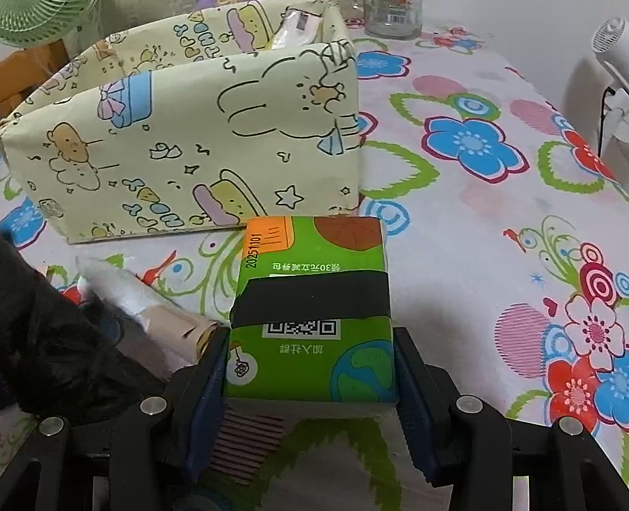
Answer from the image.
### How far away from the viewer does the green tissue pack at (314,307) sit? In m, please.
The range from the camera to the green tissue pack at (314,307) is 0.110 m.

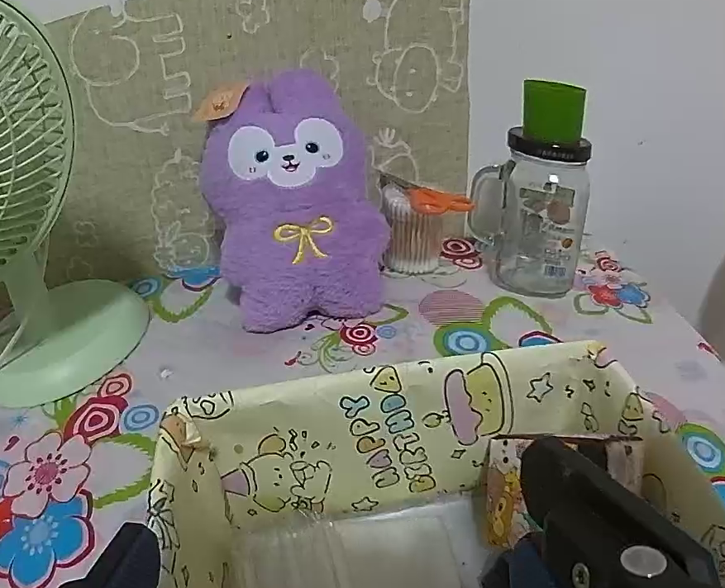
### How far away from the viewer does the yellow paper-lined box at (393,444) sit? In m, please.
The range from the camera to the yellow paper-lined box at (393,444) is 0.211 m.

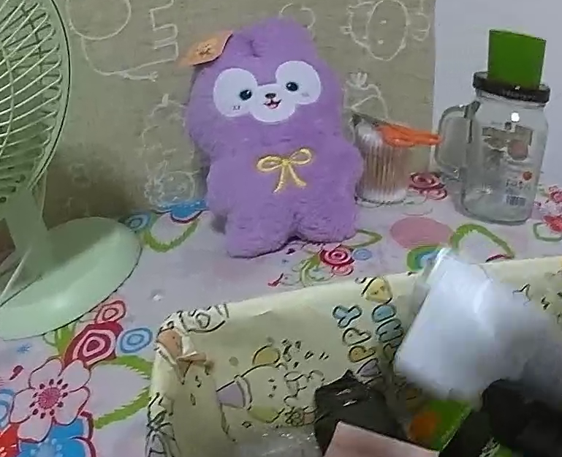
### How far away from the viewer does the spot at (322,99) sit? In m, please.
The range from the camera to the spot at (322,99) is 0.381 m.

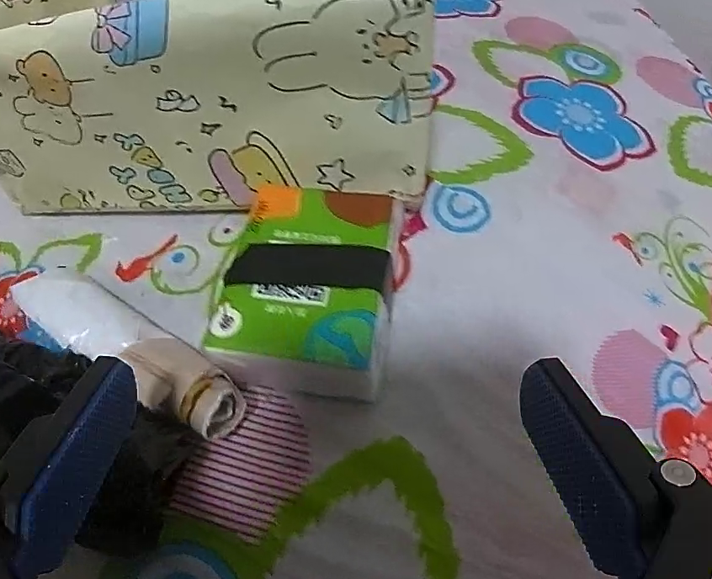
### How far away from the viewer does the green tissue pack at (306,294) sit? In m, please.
The range from the camera to the green tissue pack at (306,294) is 0.158 m.

